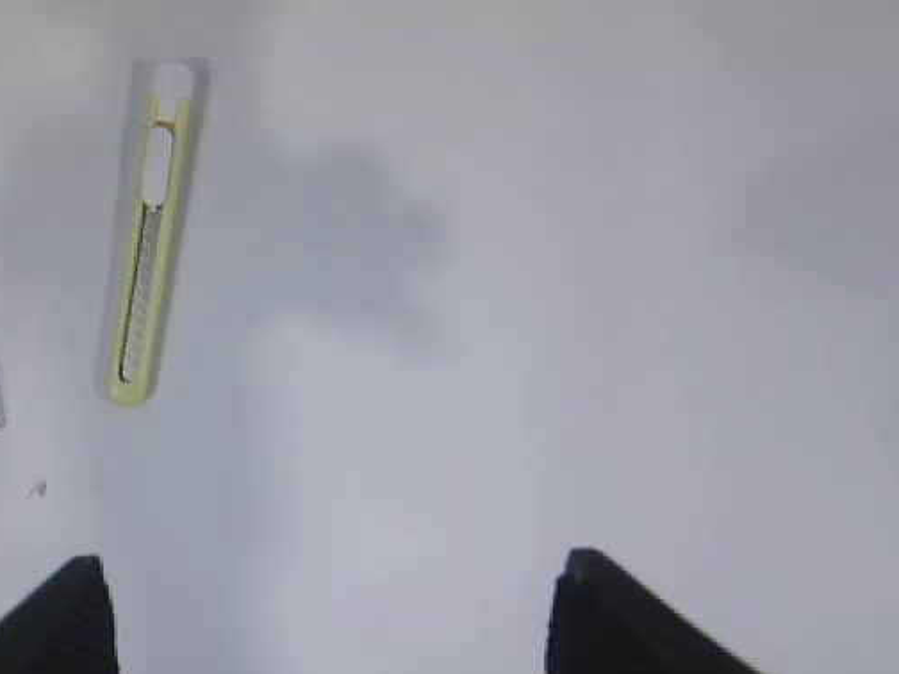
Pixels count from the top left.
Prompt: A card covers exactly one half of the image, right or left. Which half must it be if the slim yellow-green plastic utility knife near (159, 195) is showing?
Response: right

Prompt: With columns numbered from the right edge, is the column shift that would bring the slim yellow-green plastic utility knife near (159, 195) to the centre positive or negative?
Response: negative

